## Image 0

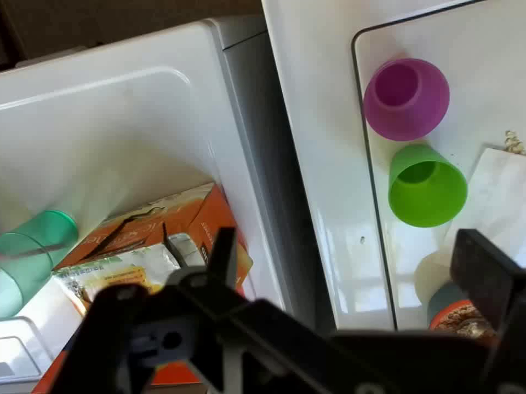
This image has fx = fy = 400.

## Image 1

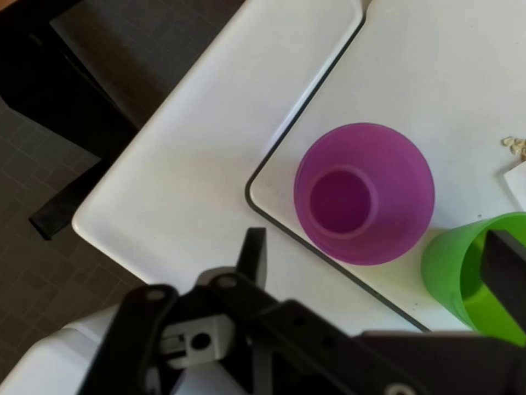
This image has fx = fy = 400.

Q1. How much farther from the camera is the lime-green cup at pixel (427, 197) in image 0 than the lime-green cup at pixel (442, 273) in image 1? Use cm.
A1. 21.2 centimeters

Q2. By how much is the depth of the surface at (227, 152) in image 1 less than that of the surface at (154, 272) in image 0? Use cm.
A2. 12.4 centimeters

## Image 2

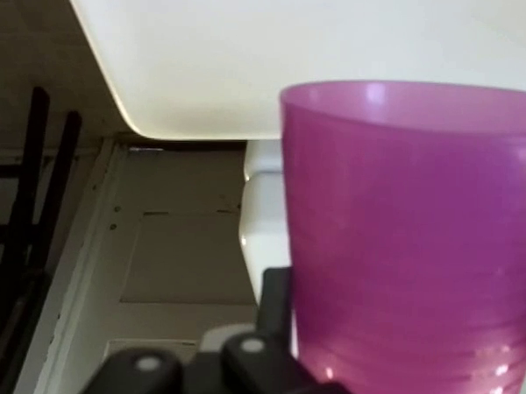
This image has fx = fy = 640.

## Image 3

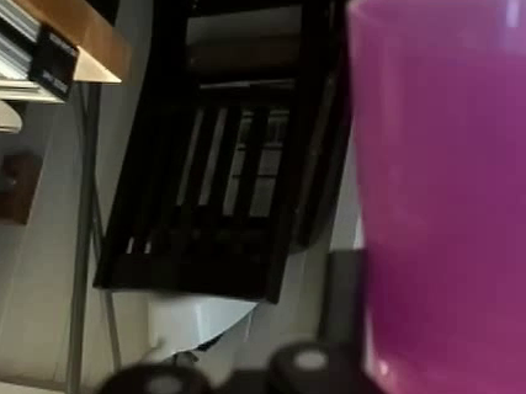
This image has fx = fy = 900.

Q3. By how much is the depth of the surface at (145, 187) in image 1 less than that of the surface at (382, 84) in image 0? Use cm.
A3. 15.6 centimeters

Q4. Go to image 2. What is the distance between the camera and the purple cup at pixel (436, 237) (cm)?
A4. approx. 12.1 centimeters

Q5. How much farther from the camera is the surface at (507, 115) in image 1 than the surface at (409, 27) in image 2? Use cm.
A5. 8.1 centimeters

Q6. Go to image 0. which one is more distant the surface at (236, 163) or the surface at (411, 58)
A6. the surface at (236, 163)

